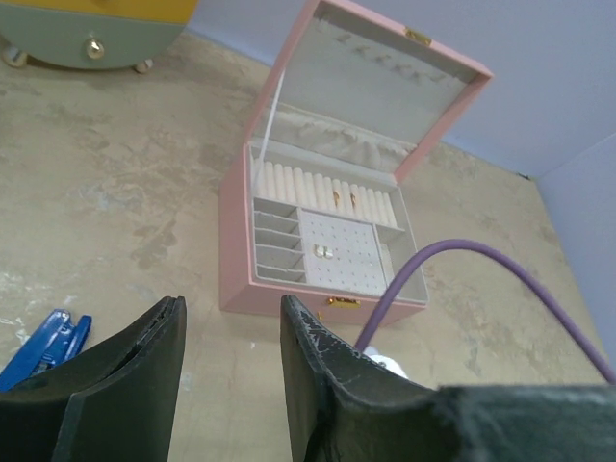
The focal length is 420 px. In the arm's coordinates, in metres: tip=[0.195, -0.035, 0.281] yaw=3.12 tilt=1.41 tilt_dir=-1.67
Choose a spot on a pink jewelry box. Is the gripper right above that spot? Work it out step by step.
Pink jewelry box: at (371, 89)
Going straight down, the gripper lands at: (112, 415)
Gap right in the picture ≈ 0.194 m
Gap up in the picture ≈ 0.322 m
Picture right, in the arm's axes = (cos(yaw), sin(yaw)) = (cos(3.12), sin(3.12)) = (-1.000, 0.022)
Picture up, in the arm's axes = (-sin(yaw), cos(yaw)) = (-0.022, -1.000)
Move = gap right × picture right + gap up × picture up = 0.194 × (-1.000, 0.022) + 0.322 × (-0.022, -1.000) = (-0.201, -0.318) m
Target = tip + move = (0.195, -0.035) + (-0.201, -0.318) = (-0.006, -0.353) m
Length of the move = √((-0.201)² + (-0.318)²) = 0.376 m
Lined up (within 0.02 m)? 0.376 ≥ 0.02, so no
